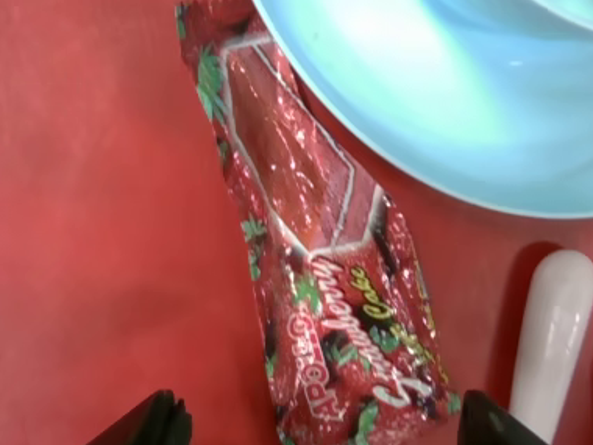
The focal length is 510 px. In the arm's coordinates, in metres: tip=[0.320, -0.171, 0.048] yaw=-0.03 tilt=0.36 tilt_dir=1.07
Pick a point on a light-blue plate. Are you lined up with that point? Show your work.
Light-blue plate: at (479, 105)
Going straight down, the gripper lands at: (289, 334)
Gap right in the picture ≈ 0.054 m
Gap up in the picture ≈ 0.065 m
Picture right, in the arm's axes = (cos(yaw), sin(yaw)) = (cos(-0.03), sin(-0.03)) = (1.000, -0.030)
Picture up, in the arm's axes = (-sin(yaw), cos(yaw)) = (0.030, 1.000)
Move = gap right · picture right + gap up · picture up = 0.054 · (1.000, -0.030) + 0.065 · (0.030, 1.000) = (0.056, 0.063) m
New position = tip + move = (0.320, -0.171) + (0.056, 0.063) = (0.376, -0.108) m
Distance to move = √(0.056² + 0.063²) = 0.084 m
Lined up (within 0.02 m)? 0.084 ≥ 0.02, so no
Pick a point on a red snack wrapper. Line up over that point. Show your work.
Red snack wrapper: at (323, 292)
Going straight down, the gripper lands at: (289, 334)
Gap right in the picture ≈ 0.010 m
Gap up in the picture ≈ 0.012 m
Picture right, in the arm's axes = (cos(yaw), sin(yaw)) = (cos(-0.03), sin(-0.03)) = (1.000, -0.030)
Picture up, in the arm's axes = (-sin(yaw), cos(yaw)) = (0.030, 1.000)
Move = gap right · picture right + gap up · picture up = 0.010 · (1.000, -0.030) + 0.012 · (0.030, 1.000) = (0.010, 0.012) m
New position = tip + move = (0.320, -0.171) + (0.010, 0.012) = (0.330, -0.159) m
Distance to move = √(0.010² + 0.012²) = 0.016 m
Lined up to begin with (within 0.02 m)? 0.016 < 0.02, so yes
